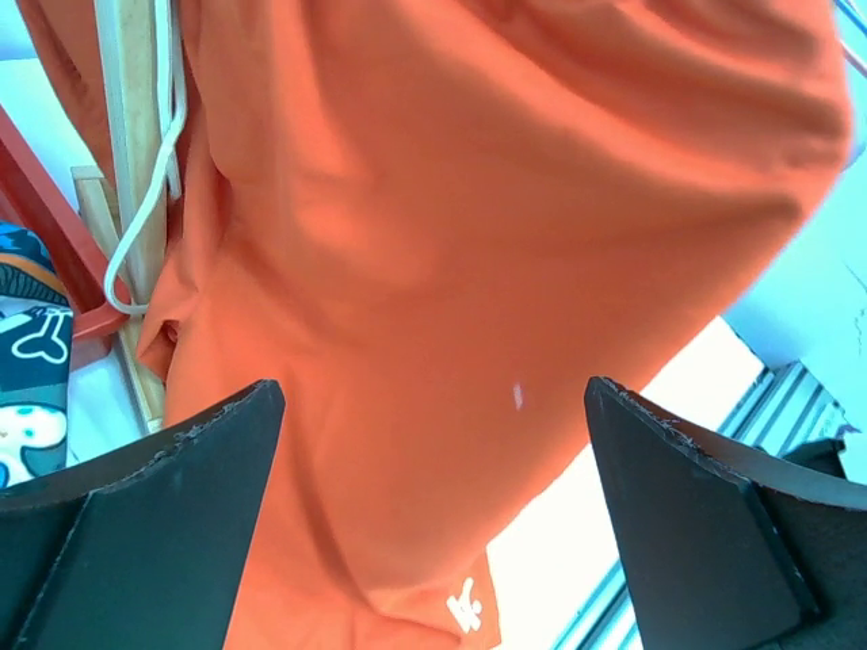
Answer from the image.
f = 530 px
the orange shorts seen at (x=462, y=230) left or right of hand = Right
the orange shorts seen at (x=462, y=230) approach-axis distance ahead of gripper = 9 cm
